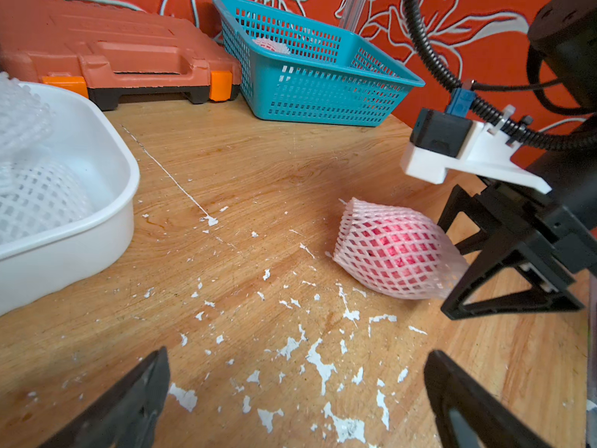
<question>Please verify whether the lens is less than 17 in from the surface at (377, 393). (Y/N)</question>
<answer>Y</answer>
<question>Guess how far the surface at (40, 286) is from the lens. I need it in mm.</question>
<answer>approximately 157 mm</answer>
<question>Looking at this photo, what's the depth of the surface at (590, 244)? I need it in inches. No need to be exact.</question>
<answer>approximately 6 in</answer>
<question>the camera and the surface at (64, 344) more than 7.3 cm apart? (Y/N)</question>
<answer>Y</answer>
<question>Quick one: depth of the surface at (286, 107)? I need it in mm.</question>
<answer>approximately 404 mm</answer>
